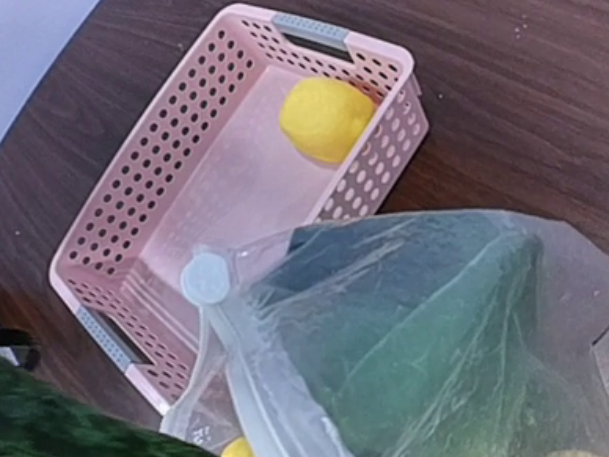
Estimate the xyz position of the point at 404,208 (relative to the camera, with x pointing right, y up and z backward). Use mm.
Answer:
(75, 16, -397)

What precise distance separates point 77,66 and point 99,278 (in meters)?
0.388

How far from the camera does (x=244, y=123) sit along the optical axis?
50.2 cm

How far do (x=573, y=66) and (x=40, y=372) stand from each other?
59.8cm

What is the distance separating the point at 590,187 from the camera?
0.338m

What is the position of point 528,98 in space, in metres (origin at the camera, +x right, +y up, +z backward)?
(0.173, 0.103, -0.383)

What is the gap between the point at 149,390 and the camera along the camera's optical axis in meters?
0.362

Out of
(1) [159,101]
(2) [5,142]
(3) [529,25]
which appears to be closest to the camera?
(3) [529,25]

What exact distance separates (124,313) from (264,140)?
20.1cm

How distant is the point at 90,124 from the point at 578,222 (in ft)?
1.831

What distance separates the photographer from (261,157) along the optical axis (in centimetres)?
47.6

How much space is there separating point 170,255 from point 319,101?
201mm

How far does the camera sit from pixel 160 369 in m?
0.395

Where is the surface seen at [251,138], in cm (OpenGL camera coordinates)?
(-4.9, 8.3, -49.0)

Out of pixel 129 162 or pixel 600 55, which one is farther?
pixel 129 162

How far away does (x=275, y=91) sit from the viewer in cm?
49.8

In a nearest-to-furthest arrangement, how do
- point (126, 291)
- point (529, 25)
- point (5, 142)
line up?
point (529, 25)
point (126, 291)
point (5, 142)

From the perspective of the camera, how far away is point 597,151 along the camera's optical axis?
344 millimetres

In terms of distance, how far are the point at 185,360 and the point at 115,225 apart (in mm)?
142

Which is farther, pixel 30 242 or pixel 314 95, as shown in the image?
pixel 30 242

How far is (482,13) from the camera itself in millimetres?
429

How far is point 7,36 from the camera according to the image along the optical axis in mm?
728

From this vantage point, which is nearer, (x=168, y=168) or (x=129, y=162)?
(x=129, y=162)
